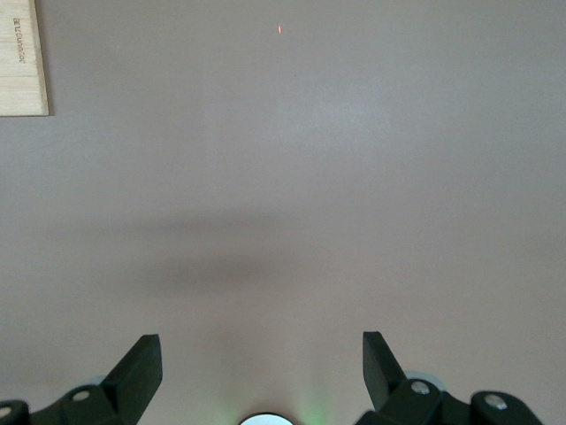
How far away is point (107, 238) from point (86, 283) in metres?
0.102

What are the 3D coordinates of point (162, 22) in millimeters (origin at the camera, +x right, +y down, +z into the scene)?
(-210, -326, 578)

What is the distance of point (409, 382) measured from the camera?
0.349 ft

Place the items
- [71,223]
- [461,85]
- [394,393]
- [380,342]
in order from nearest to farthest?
[394,393] → [380,342] → [461,85] → [71,223]

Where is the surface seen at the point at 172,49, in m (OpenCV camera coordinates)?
(-0.193, -0.283, 0.585)

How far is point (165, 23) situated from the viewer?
1.897ft

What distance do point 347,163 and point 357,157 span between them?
0.022 metres

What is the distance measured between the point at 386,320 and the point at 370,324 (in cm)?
3.2

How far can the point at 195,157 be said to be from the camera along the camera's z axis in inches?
24.22

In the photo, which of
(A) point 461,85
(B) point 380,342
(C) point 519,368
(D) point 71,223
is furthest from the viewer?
(C) point 519,368

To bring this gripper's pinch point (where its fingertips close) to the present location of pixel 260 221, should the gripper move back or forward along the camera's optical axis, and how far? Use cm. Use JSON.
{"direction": "forward", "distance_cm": 47.0}

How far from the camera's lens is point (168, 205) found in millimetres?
630

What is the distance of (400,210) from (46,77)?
672mm

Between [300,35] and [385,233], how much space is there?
379 mm

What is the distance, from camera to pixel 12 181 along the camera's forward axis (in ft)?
2.044

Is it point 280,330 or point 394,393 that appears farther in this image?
point 280,330

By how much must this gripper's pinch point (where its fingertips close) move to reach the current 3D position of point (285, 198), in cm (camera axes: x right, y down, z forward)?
(1.1, -8.7, 46.3)

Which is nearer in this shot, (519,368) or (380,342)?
(380,342)

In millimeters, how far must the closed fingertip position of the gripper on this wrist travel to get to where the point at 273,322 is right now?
526

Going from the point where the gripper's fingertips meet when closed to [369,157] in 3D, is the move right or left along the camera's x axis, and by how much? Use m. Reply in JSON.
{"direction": "right", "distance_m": 0.161}

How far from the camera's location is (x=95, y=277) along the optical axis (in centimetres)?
65.4

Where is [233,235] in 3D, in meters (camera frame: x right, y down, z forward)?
(-0.096, 0.039, 0.639)

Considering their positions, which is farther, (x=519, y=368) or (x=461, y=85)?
(x=519, y=368)

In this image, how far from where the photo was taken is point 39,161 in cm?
61.8

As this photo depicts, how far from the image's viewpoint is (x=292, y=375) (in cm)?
68.6

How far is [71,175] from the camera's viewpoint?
62.2 cm

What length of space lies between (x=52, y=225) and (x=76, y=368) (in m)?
0.297
